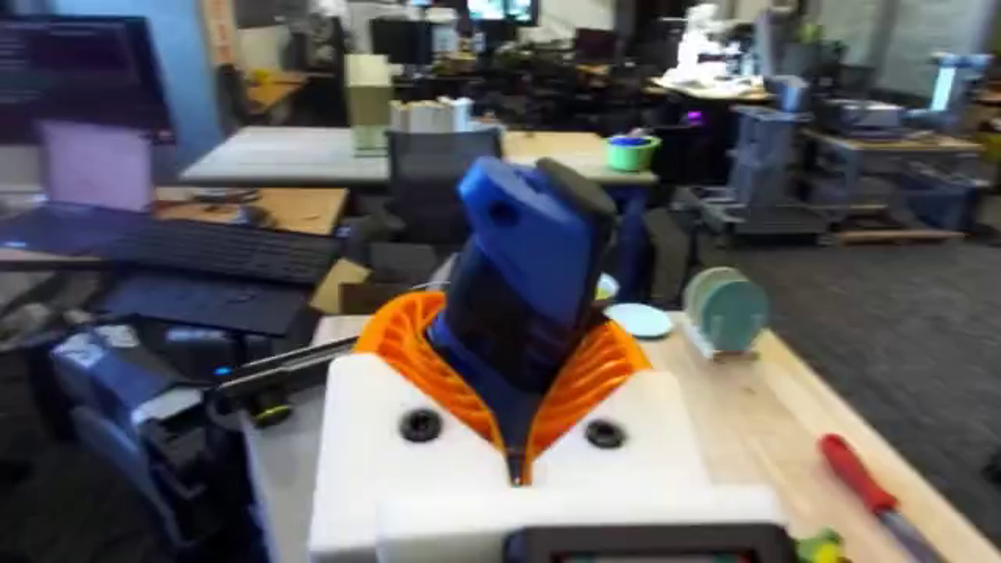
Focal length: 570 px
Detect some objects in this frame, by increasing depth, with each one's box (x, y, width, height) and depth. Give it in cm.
red screwdriver: [820, 435, 125, 128]; 67.1 cm
light blue plate: [604, 303, 69, 35]; 100.2 cm
black keyboard: [94, 219, 245, 66]; 110.9 cm
black monitor: [0, 16, 172, 128]; 164.2 cm
black office chair: [386, 128, 116, 118]; 219.8 cm
green bowl: [607, 136, 53, 36]; 257.7 cm
black office chair: [216, 64, 50, 69]; 315.0 cm
black office chair: [640, 208, 64, 102]; 371.9 cm
black monitor: [369, 19, 64, 47]; 449.1 cm
black monitor: [479, 20, 39, 28]; 492.4 cm
black monitor: [574, 28, 44, 35]; 501.5 cm

